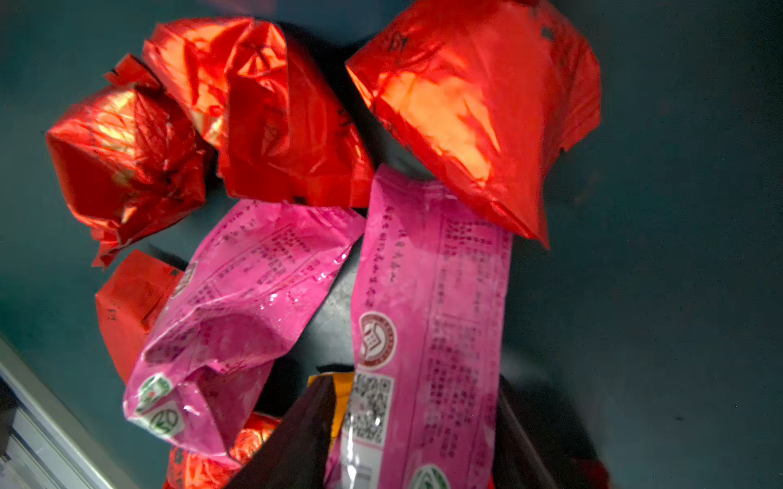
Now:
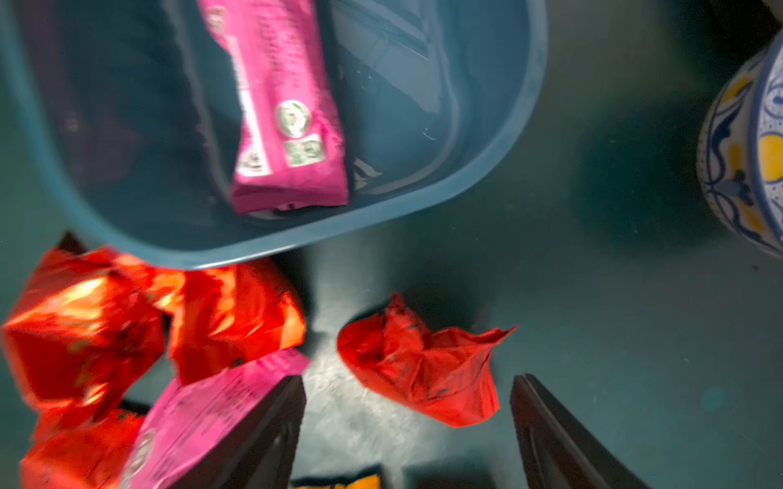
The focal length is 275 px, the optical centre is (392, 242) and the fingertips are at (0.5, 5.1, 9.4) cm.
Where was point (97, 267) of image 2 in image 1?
[128, 81]
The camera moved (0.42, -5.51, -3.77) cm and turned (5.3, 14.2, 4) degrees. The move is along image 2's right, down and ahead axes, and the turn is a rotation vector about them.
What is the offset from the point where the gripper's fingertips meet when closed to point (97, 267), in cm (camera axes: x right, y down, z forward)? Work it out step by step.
In image 1: (128, 81)
Lens distortion: small
Corrected for the turn = (128, 81) rotated by (-5.3, -14.2, -4) degrees = (-39, 91)
Parallax in y = 91 - 267 = -176 px
Pixels from centre = 91 - 242 = -151 px
Depth = (focal length × move down - pixels from centre × move ahead) / parallax = (275 × (-5.51) - (-151) × (-3.77)) / (-176) = (-1515.25 - 569.27) / (-176) = -2084.52 / (-176) = 11.8 cm
Right of the camera = (x - centre x) × depth / focal length = (97 - 392) × 11.8 / 275 = -12.7 cm
Down from the camera = (y - centre y) × depth / focal length = (267 - 242) × 11.8 / 275 = 1.1 cm
From the fingertips = (right, down, depth) - fingertips = (-12.7, 1.1, 11.8) - (0.5, 5.1, 9.4) = (-13.2, -4.0, 2.4) cm
If I closed now, would that point be between the fingertips? no
